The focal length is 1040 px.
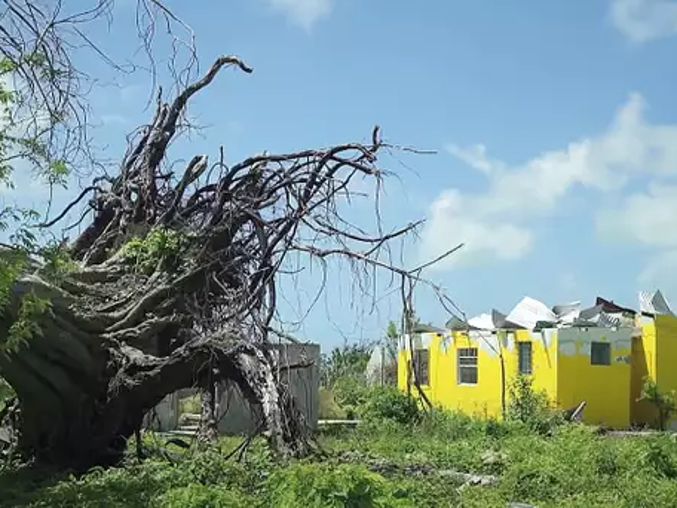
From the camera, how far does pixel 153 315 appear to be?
13.1 metres

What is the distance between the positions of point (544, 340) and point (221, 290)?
1808cm

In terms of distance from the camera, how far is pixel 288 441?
1226cm

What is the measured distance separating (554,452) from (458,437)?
7.14 m

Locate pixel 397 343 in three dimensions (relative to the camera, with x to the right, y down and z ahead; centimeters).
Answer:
(157, 240, 2781)

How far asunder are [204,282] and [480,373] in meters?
19.5

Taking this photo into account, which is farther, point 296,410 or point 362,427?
point 362,427

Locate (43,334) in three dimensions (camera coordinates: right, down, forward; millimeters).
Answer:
(-3332, 915, 11812)

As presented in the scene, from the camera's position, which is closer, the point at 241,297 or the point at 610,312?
the point at 241,297

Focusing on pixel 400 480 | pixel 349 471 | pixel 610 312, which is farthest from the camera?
pixel 610 312

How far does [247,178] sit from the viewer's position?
43.8ft

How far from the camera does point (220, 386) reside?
14316 mm

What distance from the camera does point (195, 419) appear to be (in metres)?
26.5

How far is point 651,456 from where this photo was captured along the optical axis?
13.6 metres

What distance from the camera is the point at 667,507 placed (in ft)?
35.2

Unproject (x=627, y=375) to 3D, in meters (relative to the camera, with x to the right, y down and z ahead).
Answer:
(8.21, 3.44, 29.53)

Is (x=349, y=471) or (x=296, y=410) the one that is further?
(x=296, y=410)

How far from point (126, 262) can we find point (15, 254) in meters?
4.64

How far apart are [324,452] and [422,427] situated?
10772 millimetres

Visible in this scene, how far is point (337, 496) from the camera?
313 inches

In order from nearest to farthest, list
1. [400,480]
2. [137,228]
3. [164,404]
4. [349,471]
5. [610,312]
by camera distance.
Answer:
[349,471], [400,480], [137,228], [164,404], [610,312]

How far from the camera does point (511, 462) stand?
1480 cm

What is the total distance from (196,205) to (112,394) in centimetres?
266
